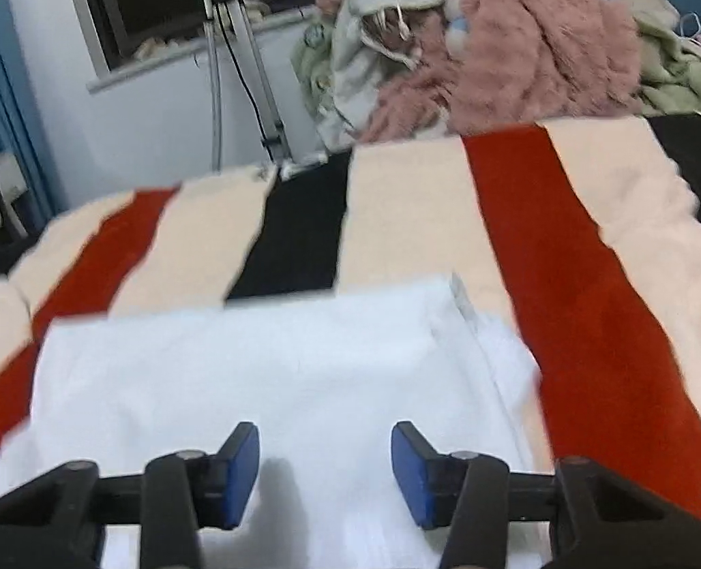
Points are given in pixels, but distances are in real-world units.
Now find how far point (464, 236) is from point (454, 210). 0.044 m
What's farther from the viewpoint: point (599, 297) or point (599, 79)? point (599, 79)
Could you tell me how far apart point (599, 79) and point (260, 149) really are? 1.011 m
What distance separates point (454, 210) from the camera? 0.406 m
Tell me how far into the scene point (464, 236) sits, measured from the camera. 0.370 m
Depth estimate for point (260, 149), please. 1.531 m
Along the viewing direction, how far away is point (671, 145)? 0.427 m
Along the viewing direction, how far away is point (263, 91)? 1.287 m
